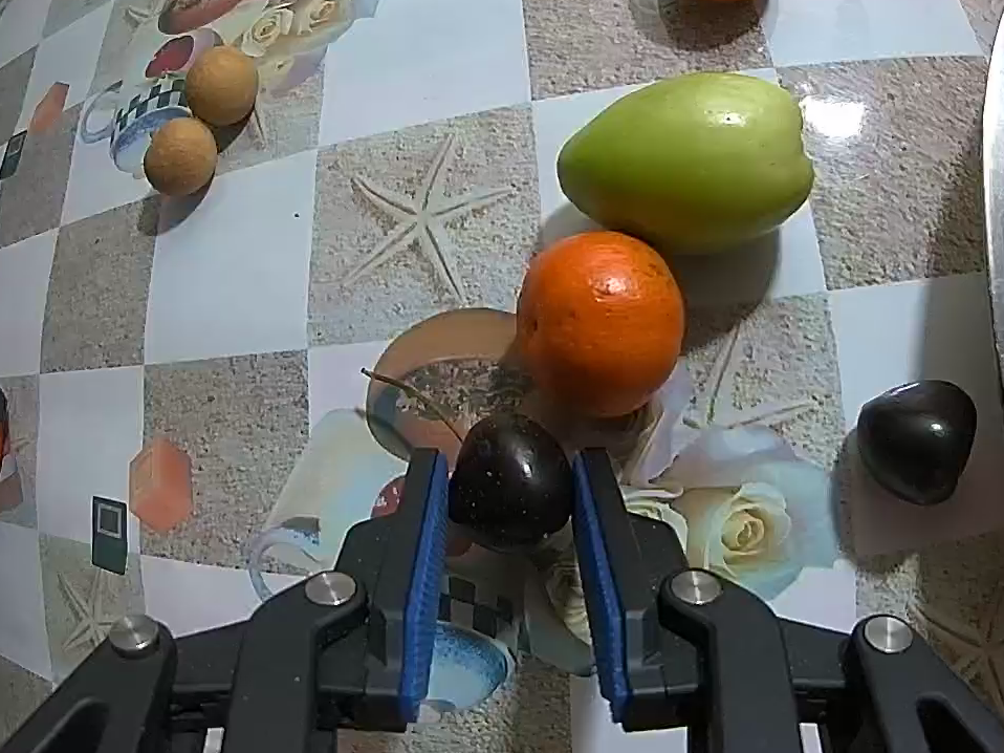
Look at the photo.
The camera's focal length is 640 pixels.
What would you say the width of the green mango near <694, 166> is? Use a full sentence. The span of the green mango near <694, 166> from edge to edge is 3.7 cm.
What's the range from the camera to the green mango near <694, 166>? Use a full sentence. Relative to the camera, the green mango near <694, 166> sits at a depth of 11.9 cm.
